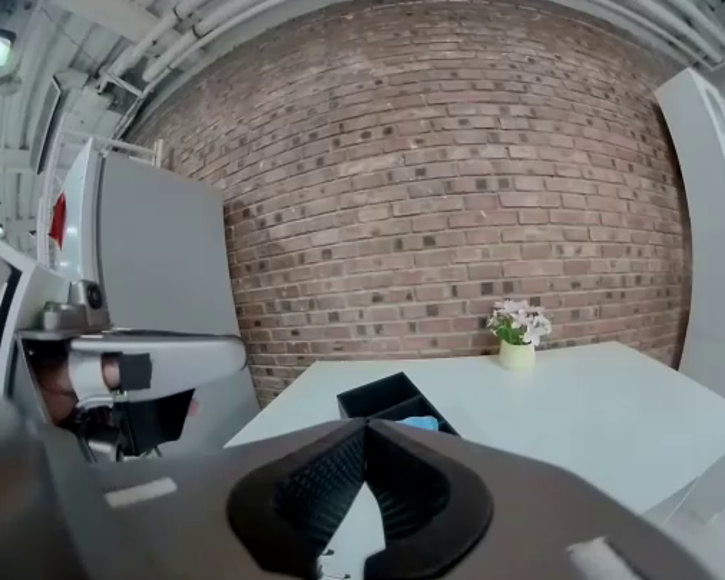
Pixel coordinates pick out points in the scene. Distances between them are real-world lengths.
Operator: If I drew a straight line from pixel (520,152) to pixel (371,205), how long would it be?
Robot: about 557 mm
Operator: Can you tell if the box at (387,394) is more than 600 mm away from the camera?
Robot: no
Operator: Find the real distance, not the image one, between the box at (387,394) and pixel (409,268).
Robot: about 460 mm
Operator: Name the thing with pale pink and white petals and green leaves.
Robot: A pot of flowers
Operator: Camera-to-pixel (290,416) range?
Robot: about 454 mm
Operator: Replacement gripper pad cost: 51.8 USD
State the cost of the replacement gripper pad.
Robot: 51.8 USD
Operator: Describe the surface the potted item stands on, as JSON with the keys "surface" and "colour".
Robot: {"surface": "table", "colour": "white"}
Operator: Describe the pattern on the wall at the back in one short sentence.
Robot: The wall has rows of reddish-brown bricks with scattered darker ones.
